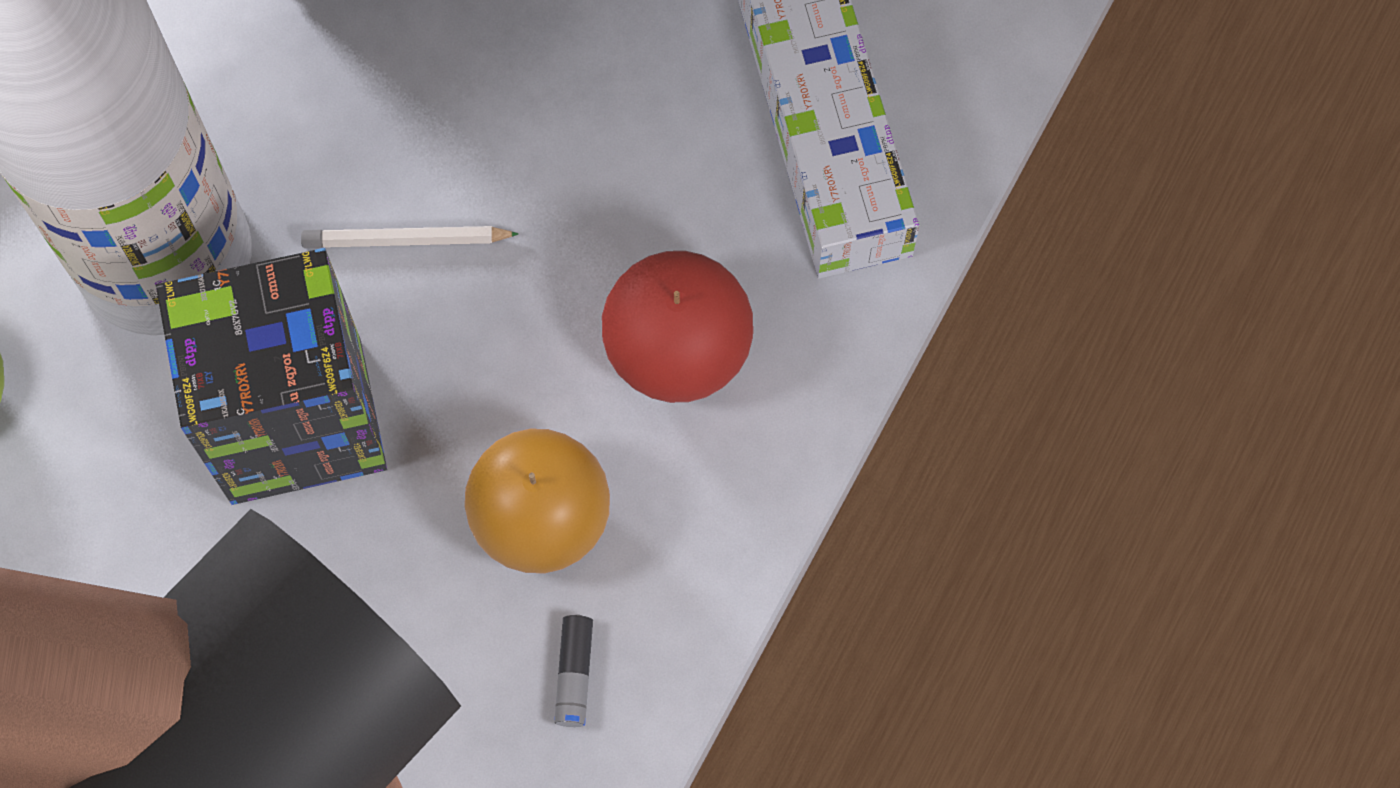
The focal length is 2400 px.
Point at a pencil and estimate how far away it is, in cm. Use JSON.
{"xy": [403, 236], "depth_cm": 118.1}
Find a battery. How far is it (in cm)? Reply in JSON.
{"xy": [573, 671], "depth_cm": 110.5}
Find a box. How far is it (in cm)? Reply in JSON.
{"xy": [271, 376], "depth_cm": 103.9}
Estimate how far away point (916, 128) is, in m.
1.209
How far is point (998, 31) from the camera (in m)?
1.227
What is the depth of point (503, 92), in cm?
121.5
